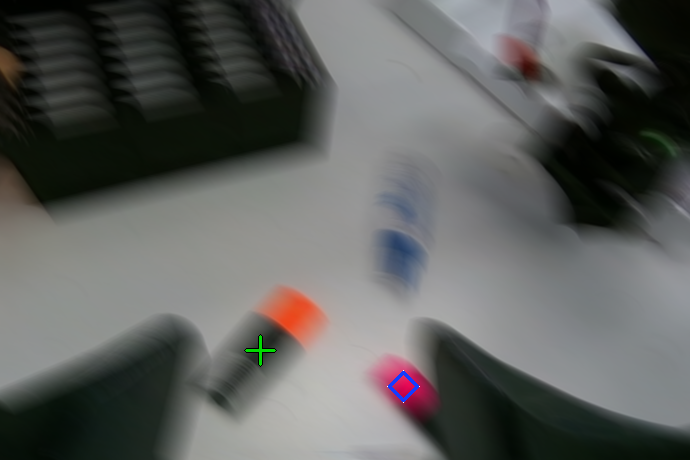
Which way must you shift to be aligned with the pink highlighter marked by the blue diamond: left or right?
right
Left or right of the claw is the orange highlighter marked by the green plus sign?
left
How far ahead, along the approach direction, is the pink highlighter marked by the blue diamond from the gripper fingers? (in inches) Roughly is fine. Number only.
3
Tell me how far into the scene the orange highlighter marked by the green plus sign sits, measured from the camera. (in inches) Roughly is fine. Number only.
14
